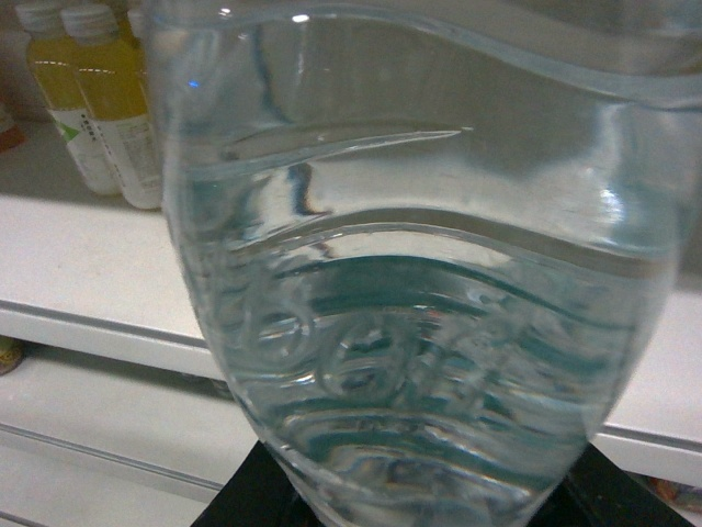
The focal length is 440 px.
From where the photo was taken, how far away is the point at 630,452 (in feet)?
0.881

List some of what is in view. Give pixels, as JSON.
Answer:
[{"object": "clear ribbed water bottle", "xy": [417, 286]}]

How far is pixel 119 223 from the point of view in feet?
1.478

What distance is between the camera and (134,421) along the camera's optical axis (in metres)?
0.589

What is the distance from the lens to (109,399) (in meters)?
0.616

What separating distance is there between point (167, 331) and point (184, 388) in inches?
12.85

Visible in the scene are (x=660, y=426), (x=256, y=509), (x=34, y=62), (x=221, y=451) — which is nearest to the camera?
(x=256, y=509)

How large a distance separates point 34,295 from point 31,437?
0.327 m

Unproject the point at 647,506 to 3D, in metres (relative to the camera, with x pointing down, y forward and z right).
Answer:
(0.032, 0.061, 0.040)

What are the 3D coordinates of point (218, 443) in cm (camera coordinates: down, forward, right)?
(21.7, 56.1, -17.9)

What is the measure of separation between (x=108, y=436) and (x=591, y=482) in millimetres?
652

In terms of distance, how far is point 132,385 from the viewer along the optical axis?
2.069ft

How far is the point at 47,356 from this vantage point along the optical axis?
679 millimetres

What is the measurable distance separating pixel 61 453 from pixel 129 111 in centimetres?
45.2

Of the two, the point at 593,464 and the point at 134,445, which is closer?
the point at 593,464

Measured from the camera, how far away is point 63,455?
0.563 m

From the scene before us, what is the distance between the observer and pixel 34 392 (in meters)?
0.629

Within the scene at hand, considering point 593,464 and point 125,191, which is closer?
point 593,464
